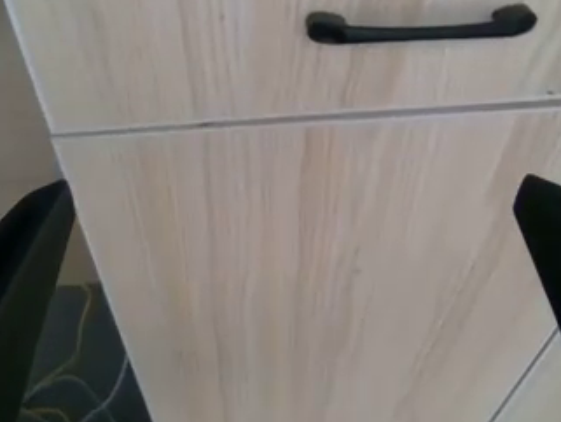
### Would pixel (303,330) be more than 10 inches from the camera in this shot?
yes

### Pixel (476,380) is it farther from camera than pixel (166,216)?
yes

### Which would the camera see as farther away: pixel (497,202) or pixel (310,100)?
Pixel (497,202) is the farther one.

